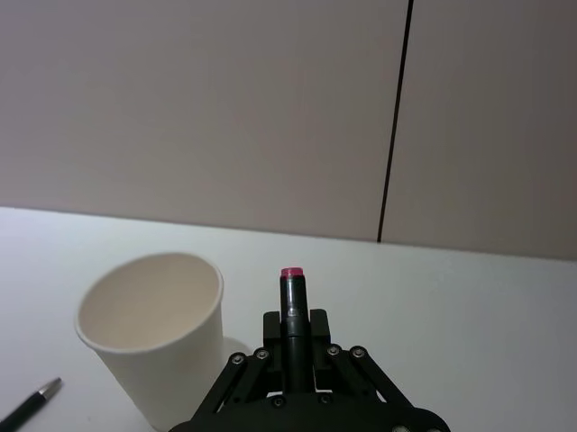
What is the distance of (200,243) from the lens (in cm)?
42.0

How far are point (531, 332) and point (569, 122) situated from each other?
0.20m

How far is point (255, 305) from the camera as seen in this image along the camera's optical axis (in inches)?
13.77

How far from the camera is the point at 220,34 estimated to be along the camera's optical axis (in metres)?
0.35

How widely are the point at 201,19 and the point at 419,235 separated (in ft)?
1.16

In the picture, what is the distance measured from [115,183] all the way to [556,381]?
1.756 ft

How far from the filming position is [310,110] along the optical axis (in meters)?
0.38

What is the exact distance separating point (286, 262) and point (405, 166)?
0.17 meters

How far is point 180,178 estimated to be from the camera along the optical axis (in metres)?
0.47

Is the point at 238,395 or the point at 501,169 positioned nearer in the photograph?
the point at 238,395

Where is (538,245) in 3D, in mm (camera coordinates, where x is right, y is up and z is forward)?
(312, -36, 436)

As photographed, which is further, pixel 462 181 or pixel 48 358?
pixel 462 181

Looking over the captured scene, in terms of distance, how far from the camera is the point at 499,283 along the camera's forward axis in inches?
13.77

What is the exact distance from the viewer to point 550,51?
307mm

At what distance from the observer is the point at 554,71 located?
316 millimetres

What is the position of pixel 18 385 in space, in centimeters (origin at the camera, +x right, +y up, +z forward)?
(-22.3, -14.1, 29.3)

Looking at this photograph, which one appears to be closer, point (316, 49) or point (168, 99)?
point (316, 49)

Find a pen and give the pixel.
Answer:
(290, 292)
